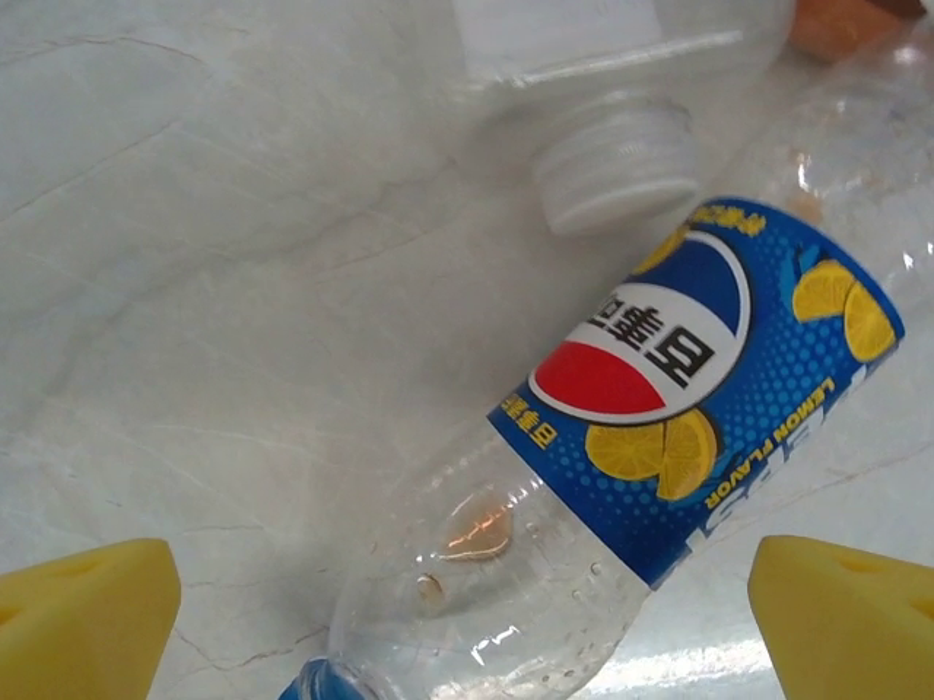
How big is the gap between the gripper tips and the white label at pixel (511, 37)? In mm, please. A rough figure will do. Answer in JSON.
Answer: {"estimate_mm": 112}
